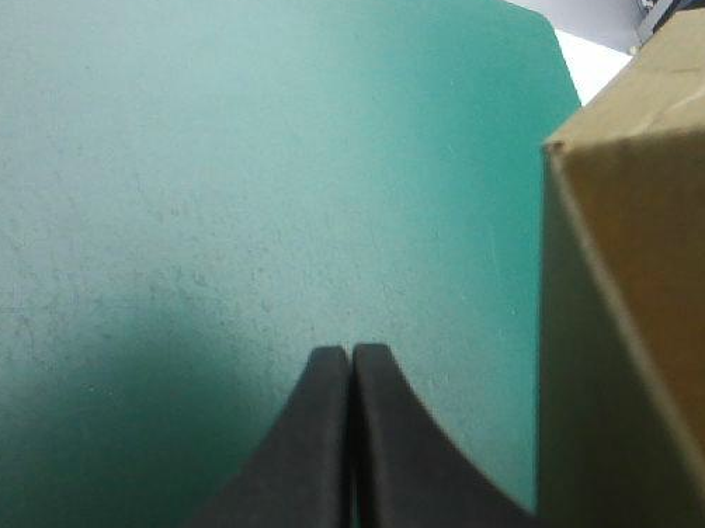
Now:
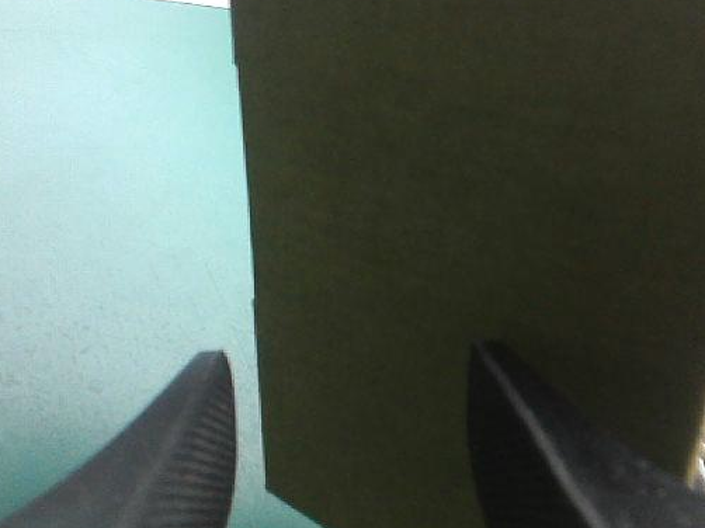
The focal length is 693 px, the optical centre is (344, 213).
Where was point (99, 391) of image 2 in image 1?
[268, 310]
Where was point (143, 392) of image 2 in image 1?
[304, 322]
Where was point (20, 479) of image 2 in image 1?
[197, 372]
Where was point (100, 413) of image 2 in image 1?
[267, 331]
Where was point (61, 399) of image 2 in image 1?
[237, 309]
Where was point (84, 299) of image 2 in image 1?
[267, 222]
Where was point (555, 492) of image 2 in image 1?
on the gripper
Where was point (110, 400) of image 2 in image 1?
[276, 321]
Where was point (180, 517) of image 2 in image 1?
on the gripper
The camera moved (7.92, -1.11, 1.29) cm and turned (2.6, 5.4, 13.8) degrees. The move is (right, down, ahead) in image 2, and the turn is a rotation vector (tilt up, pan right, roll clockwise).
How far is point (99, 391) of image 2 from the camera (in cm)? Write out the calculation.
Same point in image 1: (268, 310)
Lens distortion: small
Corrected for the turn = (268, 310) rotated by (-2.6, -5.4, -13.8) degrees = (231, 367)
Disparity in x = 231 - 99 = 132 px
Pixels from centre = 231 - 344 = -113 px
Depth = (focal length * move right - pixels from centre * move ahead) / disparity = (693 * 7.92 - (-113) * 1.29) / 132 = (5488.56 - (-145.77)) / 132 = 5634.33 / 132 = 42.7 cm
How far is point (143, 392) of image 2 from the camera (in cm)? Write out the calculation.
Same point in image 1: (304, 322)
Lens distortion: small
Corrected for the turn = (304, 322) rotated by (-2.6, -5.4, -13.8) degrees = (269, 370)
Disparity in x = 269 - 143 = 126 px
Pixels from centre = 269 - 344 = -75 px
Depth = (focal length * move right - pixels from centre * move ahead) / disparity = (693 * 7.92 - (-75) * 1.29) / 126 = (5488.56 - (-96.75)) / 126 = 5585.31 / 126 = 44.3 cm
